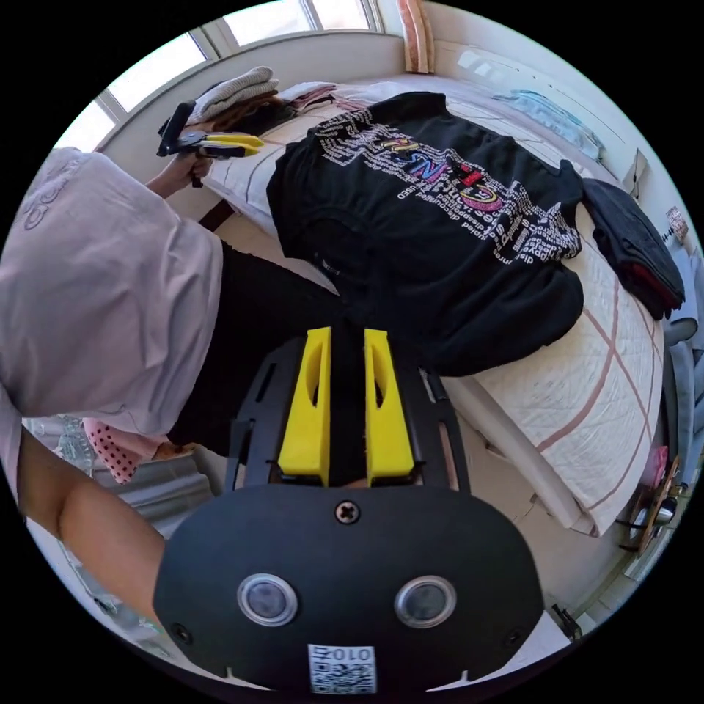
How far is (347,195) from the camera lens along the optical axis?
0.268 metres

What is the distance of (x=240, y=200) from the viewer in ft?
1.380

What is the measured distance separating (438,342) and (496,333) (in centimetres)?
7.3

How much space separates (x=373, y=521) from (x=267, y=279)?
1.154 feet

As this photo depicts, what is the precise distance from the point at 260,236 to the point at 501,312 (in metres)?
1.444

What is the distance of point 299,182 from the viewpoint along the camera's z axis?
29.5 centimetres

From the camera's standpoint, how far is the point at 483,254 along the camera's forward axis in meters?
0.210

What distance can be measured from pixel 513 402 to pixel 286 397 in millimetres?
261

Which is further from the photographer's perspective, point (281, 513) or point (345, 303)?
point (345, 303)

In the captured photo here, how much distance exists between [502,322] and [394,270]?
0.500 ft

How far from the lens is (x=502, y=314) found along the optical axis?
0.650ft

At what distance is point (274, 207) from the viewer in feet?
1.051

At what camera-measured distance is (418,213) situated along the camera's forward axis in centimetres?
23.7

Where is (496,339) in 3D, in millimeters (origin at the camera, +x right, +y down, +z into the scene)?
(166, -22, 201)

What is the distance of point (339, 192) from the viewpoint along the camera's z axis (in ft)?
0.893

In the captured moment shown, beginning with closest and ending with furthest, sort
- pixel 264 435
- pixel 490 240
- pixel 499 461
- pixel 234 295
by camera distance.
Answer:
pixel 264 435 < pixel 490 240 < pixel 234 295 < pixel 499 461

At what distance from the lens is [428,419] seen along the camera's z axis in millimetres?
74

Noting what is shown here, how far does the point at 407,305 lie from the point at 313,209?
9.29 inches

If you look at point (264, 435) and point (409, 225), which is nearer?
point (264, 435)

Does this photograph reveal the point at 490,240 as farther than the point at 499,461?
No

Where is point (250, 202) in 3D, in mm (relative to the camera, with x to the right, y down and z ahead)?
(-261, -398, 396)

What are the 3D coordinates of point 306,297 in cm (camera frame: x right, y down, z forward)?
(-7.2, -9.6, 30.8)

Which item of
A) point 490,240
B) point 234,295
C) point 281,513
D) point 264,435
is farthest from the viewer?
point 234,295
